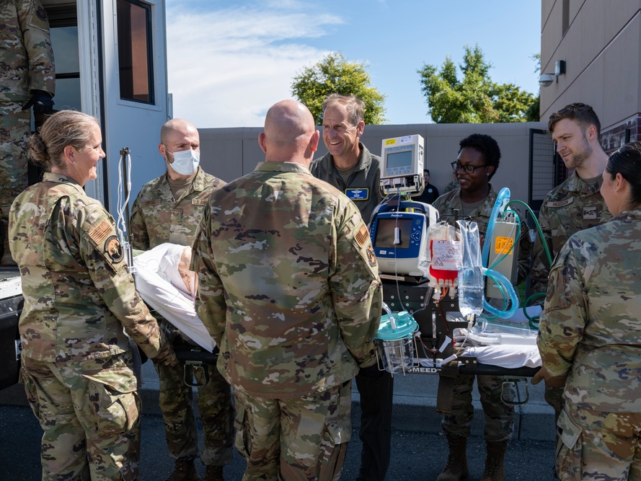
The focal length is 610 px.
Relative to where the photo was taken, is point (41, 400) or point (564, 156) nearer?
point (41, 400)

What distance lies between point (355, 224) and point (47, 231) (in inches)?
46.9

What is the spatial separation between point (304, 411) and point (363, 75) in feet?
100

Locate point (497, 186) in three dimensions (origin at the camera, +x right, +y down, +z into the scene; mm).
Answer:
(3542, -1085, 12241)

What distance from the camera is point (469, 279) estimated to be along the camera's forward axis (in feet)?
8.43

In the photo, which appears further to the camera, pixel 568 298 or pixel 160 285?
pixel 160 285

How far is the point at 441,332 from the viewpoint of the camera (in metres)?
2.55

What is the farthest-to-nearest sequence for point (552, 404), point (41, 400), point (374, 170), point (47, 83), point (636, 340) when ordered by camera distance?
point (47, 83), point (374, 170), point (552, 404), point (41, 400), point (636, 340)

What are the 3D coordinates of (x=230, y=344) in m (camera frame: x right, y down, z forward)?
(-0.34, 0.39, 2.29)

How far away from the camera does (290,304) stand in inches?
84.2

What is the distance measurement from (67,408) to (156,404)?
203cm

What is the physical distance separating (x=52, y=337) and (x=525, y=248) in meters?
2.49

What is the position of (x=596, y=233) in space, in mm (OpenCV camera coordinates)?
(951, -25, 2108)

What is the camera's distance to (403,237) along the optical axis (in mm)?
2567

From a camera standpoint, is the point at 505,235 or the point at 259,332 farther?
the point at 505,235

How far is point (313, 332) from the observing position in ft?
7.21

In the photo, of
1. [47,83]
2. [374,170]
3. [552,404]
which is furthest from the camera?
[47,83]

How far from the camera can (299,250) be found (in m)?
2.11

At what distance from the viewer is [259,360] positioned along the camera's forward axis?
2183 mm

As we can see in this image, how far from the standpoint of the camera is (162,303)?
2.87 m

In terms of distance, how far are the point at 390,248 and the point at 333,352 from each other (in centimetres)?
56

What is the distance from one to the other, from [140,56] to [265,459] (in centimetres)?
351

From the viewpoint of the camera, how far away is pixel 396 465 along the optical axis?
11.9ft
